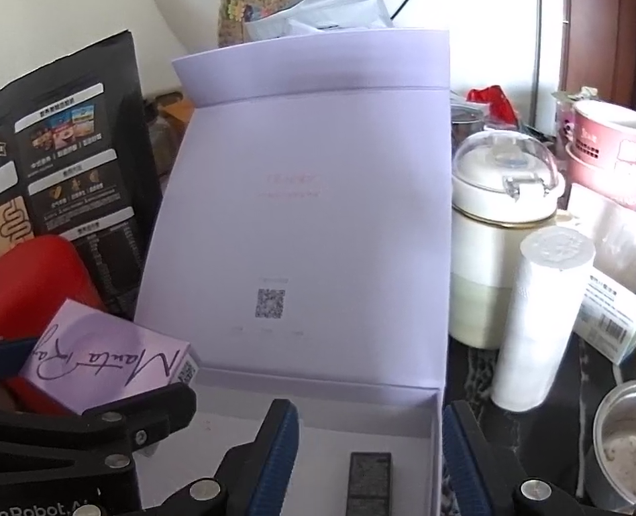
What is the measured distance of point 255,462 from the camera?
0.289ft

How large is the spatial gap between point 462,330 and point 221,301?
180mm

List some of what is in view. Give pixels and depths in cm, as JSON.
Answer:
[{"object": "lilac gift box", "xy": [312, 220], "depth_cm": 27.4}, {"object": "white lidded pot", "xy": [504, 246], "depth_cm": 24.6}, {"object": "white roll", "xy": [541, 320], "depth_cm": 21.2}]

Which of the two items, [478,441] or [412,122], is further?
[412,122]

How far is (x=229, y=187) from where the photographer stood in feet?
0.99

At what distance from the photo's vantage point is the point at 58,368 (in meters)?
0.16

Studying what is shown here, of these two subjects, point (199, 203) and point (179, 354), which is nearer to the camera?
point (179, 354)

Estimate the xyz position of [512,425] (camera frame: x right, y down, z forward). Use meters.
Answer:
(0.135, 0.117, 0.249)

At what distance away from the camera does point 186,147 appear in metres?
0.33

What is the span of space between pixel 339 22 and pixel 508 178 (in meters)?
0.30

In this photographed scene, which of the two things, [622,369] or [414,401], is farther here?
[622,369]

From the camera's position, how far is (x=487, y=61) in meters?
0.72

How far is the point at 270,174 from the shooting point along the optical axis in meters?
0.30

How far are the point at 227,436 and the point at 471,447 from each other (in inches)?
8.94

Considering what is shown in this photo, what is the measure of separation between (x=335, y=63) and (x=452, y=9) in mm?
574

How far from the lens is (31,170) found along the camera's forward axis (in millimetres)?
271

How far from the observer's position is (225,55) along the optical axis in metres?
0.30

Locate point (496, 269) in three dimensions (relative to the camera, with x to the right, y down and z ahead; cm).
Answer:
(11.7, 0.6, 25.4)
